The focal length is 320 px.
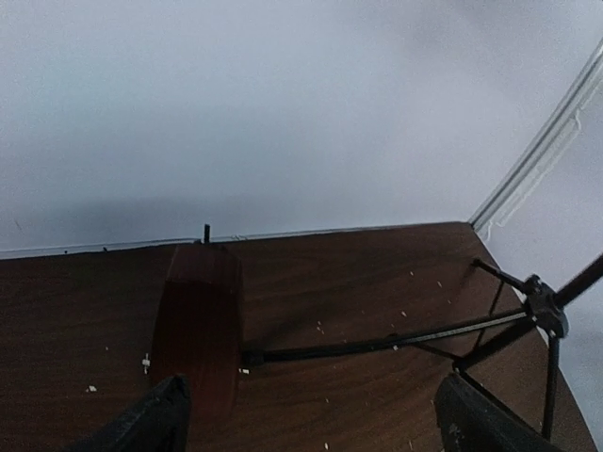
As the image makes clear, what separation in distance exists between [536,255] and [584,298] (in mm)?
149

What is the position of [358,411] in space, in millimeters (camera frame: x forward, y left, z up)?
(325, -56, -203)

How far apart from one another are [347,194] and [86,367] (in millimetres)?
407

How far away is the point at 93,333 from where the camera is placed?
0.28m

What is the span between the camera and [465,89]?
1.231 ft

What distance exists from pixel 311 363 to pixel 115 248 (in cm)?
28.6

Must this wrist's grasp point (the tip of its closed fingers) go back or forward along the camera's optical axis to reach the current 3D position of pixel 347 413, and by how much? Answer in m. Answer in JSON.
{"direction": "forward", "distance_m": 0.225}

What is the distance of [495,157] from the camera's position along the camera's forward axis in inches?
20.94

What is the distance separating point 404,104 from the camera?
1.198 ft

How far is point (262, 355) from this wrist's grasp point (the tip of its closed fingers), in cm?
23.9

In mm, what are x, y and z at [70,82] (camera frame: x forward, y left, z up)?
(202, 213, 135)

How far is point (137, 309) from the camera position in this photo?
31.7 cm

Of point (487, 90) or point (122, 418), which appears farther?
point (487, 90)

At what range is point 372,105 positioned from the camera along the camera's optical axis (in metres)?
0.35

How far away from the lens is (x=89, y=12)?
16.7 centimetres

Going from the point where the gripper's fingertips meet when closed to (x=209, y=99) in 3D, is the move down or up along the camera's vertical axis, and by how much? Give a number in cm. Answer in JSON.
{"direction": "up", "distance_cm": 18.4}

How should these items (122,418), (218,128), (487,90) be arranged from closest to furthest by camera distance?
(122,418)
(218,128)
(487,90)

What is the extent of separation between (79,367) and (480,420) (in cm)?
35.1

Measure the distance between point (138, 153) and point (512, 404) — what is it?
2.037 ft

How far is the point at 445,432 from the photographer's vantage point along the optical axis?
0.08 meters

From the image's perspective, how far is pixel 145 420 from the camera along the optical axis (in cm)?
6.6

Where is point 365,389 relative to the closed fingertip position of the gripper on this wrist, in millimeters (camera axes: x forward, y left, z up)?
(252, -65, -133)

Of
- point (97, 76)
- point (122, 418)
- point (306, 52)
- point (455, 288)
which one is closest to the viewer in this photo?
point (122, 418)

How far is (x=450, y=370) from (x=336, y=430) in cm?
20.0

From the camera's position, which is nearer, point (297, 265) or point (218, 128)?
point (218, 128)

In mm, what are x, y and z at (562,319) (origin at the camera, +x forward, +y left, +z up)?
(247, -260, -87)

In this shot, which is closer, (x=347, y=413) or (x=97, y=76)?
(x=97, y=76)
